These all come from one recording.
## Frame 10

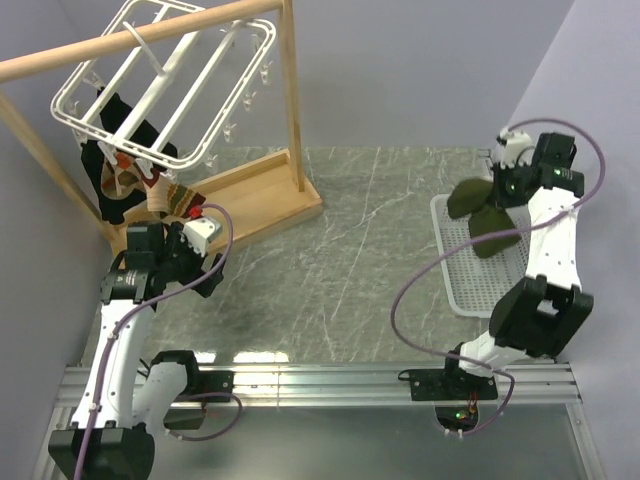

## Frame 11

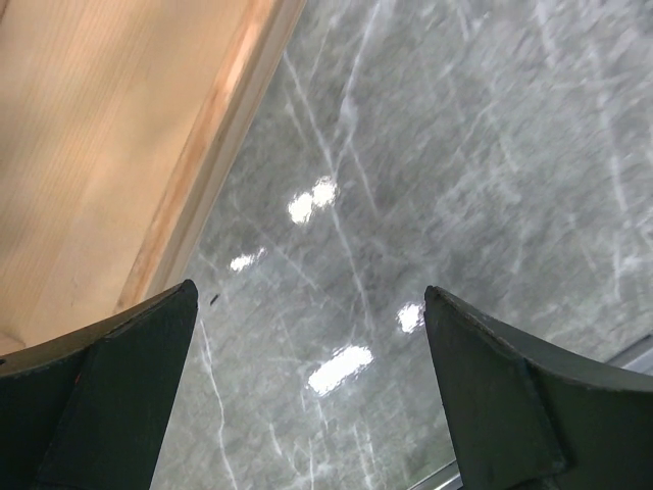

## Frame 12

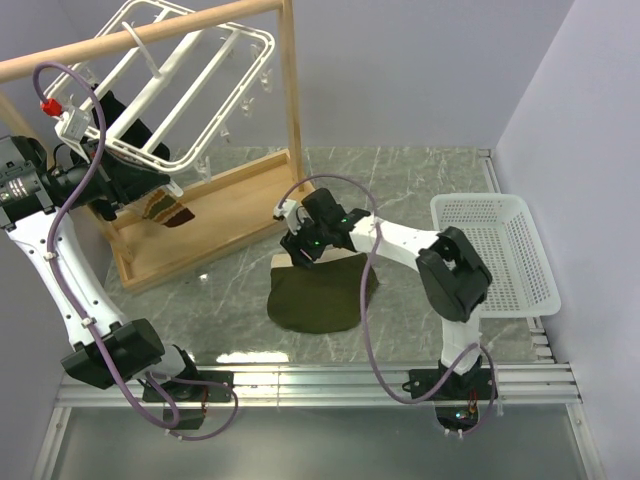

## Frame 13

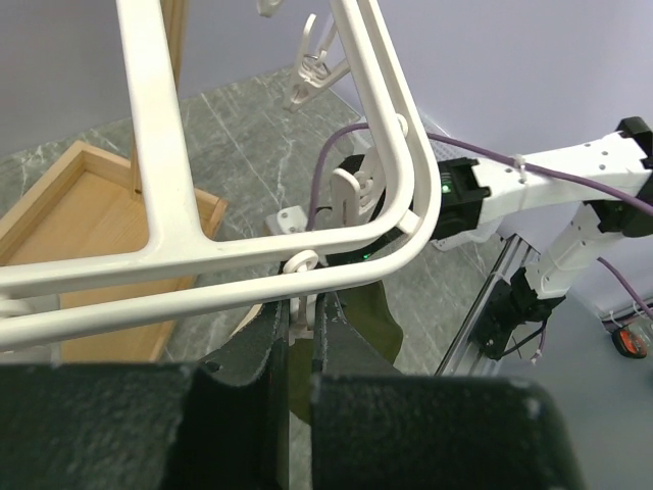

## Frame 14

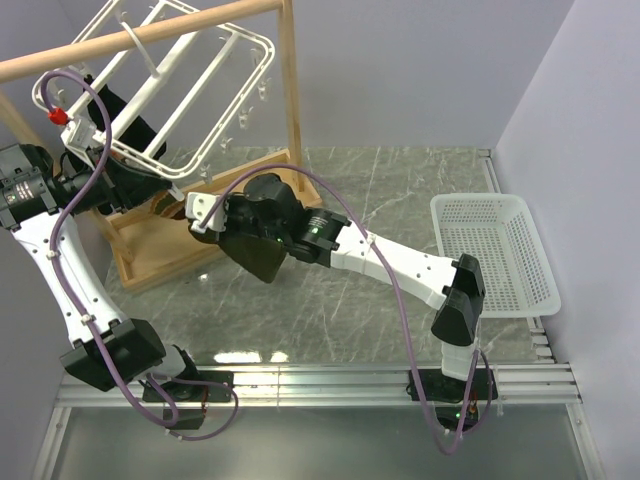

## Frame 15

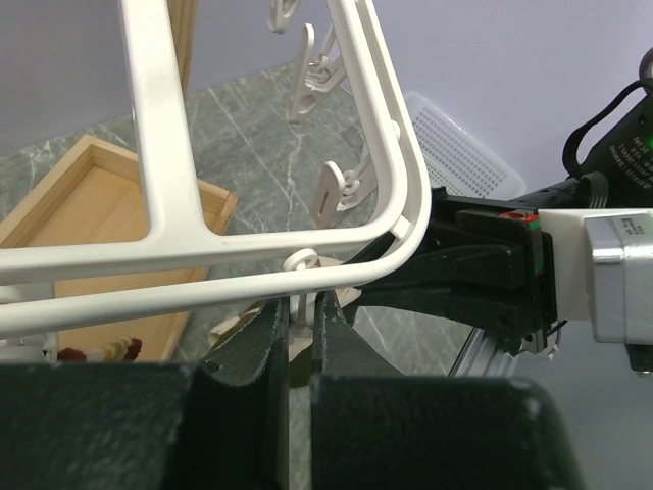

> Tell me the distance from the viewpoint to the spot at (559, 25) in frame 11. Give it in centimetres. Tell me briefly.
Its depth is about 28.2 cm.
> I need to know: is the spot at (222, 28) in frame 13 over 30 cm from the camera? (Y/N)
Y
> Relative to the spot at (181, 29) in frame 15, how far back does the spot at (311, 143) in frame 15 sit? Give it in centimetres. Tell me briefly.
44.0 cm.
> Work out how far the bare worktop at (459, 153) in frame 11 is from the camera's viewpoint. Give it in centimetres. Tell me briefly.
Approximately 29.3 cm.
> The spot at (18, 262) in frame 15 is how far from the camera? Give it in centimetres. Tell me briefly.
8.4 cm, roughly.
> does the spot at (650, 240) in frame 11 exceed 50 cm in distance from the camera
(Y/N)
N
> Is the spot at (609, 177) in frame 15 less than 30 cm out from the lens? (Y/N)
Y
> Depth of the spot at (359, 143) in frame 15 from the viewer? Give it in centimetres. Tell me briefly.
Maybe 91.1 cm.
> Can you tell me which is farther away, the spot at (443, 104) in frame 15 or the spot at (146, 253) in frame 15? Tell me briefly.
The farther one is the spot at (443, 104) in frame 15.
